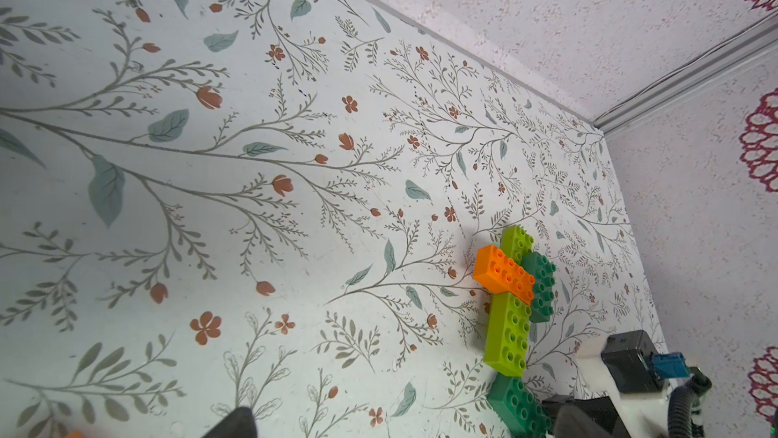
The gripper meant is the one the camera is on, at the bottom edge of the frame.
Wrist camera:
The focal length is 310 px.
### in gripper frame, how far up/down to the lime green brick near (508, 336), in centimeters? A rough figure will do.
11cm down

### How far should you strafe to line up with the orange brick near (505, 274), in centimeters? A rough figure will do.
9cm to the right

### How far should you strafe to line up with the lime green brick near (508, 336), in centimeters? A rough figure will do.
9cm to the right

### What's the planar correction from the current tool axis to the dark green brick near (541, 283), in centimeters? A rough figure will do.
14cm to the right, 10cm down

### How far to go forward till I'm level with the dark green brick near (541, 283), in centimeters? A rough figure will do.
22cm

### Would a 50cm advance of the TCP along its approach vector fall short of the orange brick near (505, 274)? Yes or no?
no

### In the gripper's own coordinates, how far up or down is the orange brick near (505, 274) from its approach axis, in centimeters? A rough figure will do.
7cm down

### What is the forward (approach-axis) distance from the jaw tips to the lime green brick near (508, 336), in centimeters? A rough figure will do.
16cm

